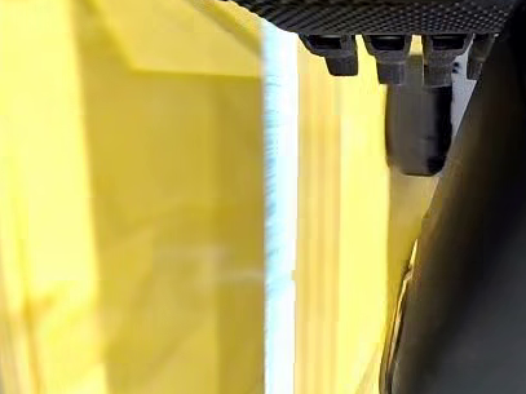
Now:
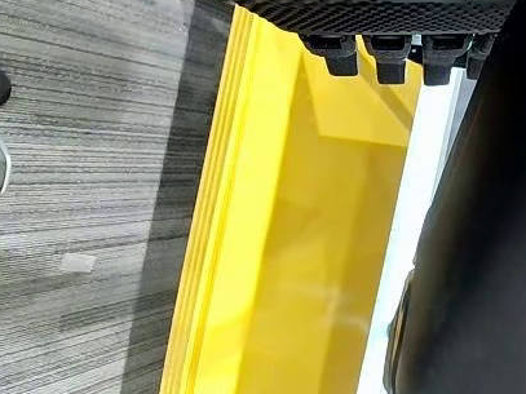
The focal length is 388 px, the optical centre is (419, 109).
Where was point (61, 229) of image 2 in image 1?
out of view
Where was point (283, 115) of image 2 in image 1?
[68, 50]
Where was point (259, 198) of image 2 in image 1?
[60, 160]
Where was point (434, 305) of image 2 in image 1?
on the gripper
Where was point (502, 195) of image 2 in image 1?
on the gripper
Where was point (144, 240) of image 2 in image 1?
out of view
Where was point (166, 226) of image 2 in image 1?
out of view
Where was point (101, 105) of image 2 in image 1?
out of view
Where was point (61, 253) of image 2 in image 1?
out of view
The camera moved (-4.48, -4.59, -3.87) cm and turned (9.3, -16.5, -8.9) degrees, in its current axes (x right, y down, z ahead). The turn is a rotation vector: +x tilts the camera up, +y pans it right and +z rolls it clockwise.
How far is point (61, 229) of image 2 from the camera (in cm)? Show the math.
Same point in image 1: out of view, so can't triangulate
Depth ≈ 54.4 cm
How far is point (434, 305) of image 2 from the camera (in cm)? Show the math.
Same point in image 1: it moves with the camera, so can't triangulate
Depth ≈ 7.6 cm
